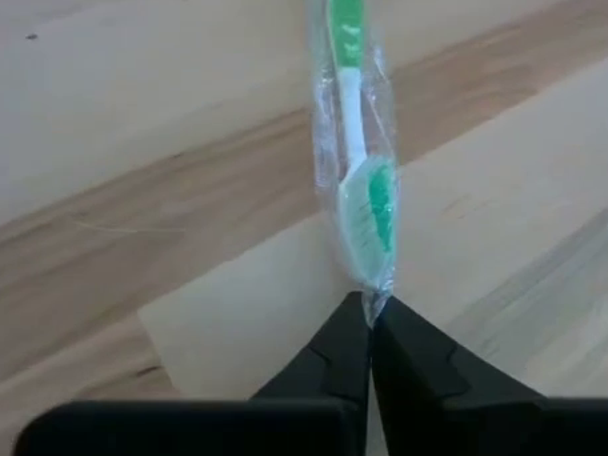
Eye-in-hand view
Prompt: Please report the distance between the lens and the surface at (530, 94).
Response: Somewhere near 0.136 m.

Prompt: Say how far the green toothbrush near (356, 131) is from the surface at (530, 94).
Response: Around 0.064 m, point to point.

Prompt: Please give distance of the surface at (164, 338) from the surface at (450, 372).
Response: Best guess: 0.067 m.

Prompt: Is the surface at (491, 8) farther from the camera than the green toothbrush near (356, 131), or is it the other way around?
Response: The more distant is the surface at (491, 8).

Prompt: Quick one: depth of the surface at (450, 372)?
Response: 0.064 m from the camera.

Prompt: distance camera the surface at (164, 338)
Response: Maybe 0.103 m.

